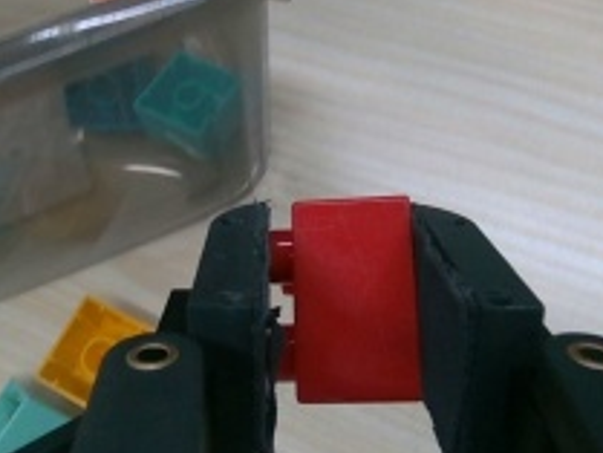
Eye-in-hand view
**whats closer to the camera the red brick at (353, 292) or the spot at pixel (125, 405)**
spot at pixel (125, 405)

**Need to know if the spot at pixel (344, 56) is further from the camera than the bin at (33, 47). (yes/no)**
Yes.

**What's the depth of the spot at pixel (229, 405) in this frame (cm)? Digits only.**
8

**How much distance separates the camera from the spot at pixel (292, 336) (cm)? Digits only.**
10

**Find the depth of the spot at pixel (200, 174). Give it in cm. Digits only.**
21

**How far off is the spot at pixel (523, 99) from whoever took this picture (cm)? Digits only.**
26

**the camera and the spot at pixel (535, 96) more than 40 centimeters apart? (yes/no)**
No.

